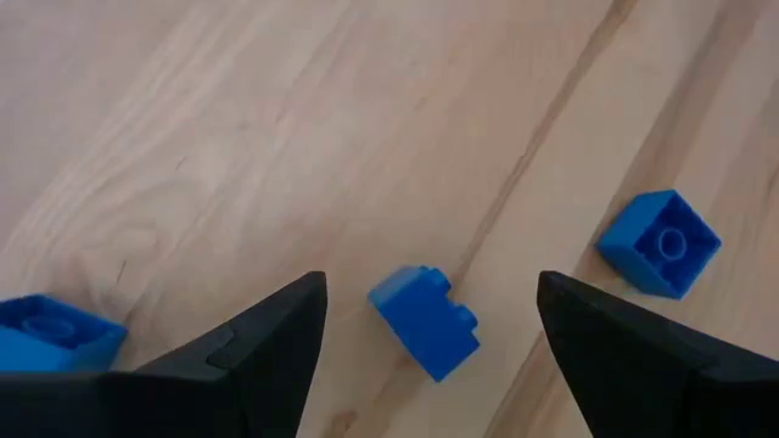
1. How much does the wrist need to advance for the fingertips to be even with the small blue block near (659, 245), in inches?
1.8 in
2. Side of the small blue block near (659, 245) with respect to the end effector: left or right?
right
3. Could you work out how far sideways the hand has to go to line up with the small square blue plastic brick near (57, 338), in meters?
left 0.108 m
